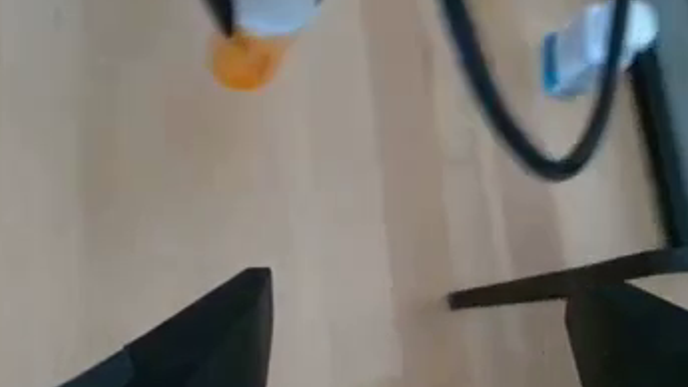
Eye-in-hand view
Compute the depth of the spot at (258, 42) in camera coordinates.
=> About 312 mm.
Is it the case that the spot at (595, 170) lies farther from the camera than the spot at (427, 262)?
=> Yes.
Where along the depth axis is the spot at (244, 136), counting from the camera?
=> About 416 mm.
How far into the scene is the spot at (170, 50), counting from the camera?
=> About 416 mm.
How far off is the spot at (517, 240) from whoever took this picture?
=> About 464 mm.
